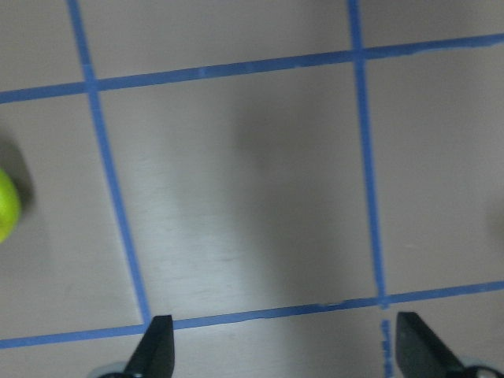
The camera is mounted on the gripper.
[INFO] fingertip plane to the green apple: 0.150 m.
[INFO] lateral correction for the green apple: Left.
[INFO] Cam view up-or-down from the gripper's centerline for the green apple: Up.
